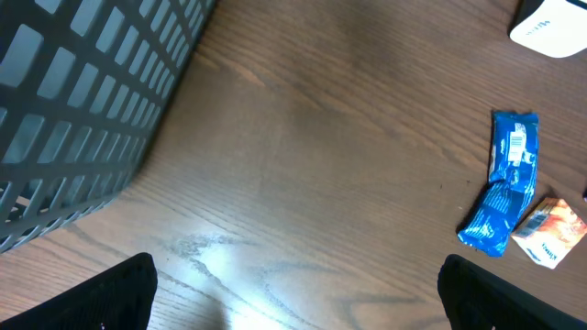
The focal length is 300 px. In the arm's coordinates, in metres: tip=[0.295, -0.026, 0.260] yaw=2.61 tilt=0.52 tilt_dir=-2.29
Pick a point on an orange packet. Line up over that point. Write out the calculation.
Orange packet: at (551, 230)
Spot straight below the gripper: (270, 203)
Offset right in the picture ≈ 0.345 m
Offset up in the picture ≈ -0.029 m
Picture right, in the arm's axes = (cos(yaw), sin(yaw)) = (cos(2.61), sin(2.61)) = (-0.862, 0.507)
Picture up, in the arm's axes = (-sin(yaw), cos(yaw)) = (-0.507, -0.862)
Move = offset right × picture right + offset up × picture up = 0.345 × (-0.862, 0.507) + (-0.029) × (-0.507, -0.862) = (-0.283, 0.200) m
Goal = tip + move = (0.295, -0.026) + (-0.283, 0.200) = (0.012, 0.174) m
Distance to move = √((-0.283)² + 0.200²) = 0.347 m
Lined up before moving (within 0.02 m)? 0.347 ≥ 0.02, so no
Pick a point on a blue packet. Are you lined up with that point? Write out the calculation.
Blue packet: at (508, 195)
Spot straight below the gripper: (270, 203)
Offset right in the picture ≈ 0.297 m
Offset up in the picture ≈ 0.013 m
Picture right, in the arm's axes = (cos(yaw), sin(yaw)) = (cos(2.61), sin(2.61)) = (-0.862, 0.507)
Picture up, in the arm's axes = (-sin(yaw), cos(yaw)) = (-0.507, -0.862)
Move = offset right × picture right + offset up × picture up = 0.297 × (-0.862, 0.507) + 0.013 × (-0.507, -0.862) = (-0.263, 0.139) m
Goal = tip + move = (0.295, -0.026) + (-0.263, 0.139) = (0.032, 0.113) m
Distance to move = √((-0.263)² + 0.139²) = 0.297 m
Lined up (within 0.02 m)? 0.297 ≥ 0.02, so no
